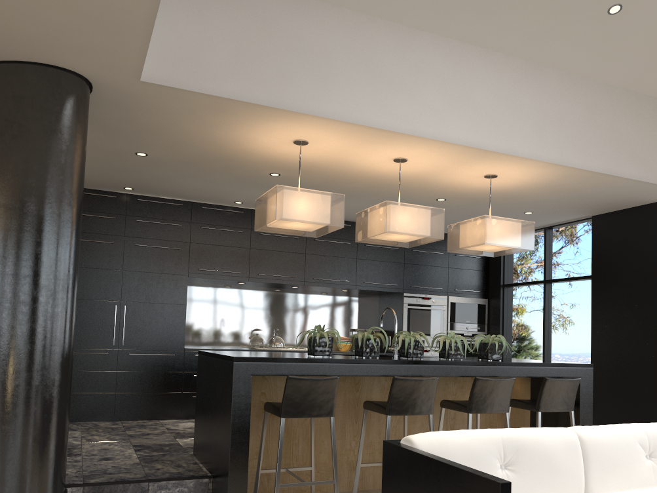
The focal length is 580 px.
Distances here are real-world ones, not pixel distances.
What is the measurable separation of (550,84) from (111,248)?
184 inches

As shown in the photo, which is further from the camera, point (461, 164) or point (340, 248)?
point (340, 248)

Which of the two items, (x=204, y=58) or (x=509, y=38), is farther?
(x=509, y=38)

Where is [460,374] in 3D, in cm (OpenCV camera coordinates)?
(100, 97, 430)

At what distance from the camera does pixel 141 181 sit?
19.8 feet

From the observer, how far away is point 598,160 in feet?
16.9

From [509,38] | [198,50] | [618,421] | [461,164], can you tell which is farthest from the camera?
[618,421]

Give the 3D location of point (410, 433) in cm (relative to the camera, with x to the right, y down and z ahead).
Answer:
(69, 155, 471)

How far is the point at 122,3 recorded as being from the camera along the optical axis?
283 cm

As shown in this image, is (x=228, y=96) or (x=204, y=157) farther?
(x=204, y=157)

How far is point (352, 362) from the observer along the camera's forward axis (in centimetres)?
395

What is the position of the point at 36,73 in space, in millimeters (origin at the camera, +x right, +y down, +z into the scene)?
(-1692, -993, 3462)

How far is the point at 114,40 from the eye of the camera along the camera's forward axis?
3179 mm

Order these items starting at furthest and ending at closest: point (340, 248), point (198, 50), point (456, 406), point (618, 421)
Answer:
1. point (340, 248)
2. point (618, 421)
3. point (456, 406)
4. point (198, 50)

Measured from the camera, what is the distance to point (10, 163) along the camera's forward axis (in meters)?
3.37

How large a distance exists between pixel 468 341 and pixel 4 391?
6.21 meters

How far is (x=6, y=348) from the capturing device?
3203 mm

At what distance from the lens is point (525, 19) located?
4.54 m

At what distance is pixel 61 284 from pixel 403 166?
3.01 m

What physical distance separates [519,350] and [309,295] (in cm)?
296

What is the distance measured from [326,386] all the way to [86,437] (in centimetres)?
274

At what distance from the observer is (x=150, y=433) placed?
5496mm

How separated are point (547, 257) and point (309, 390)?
4.87 metres
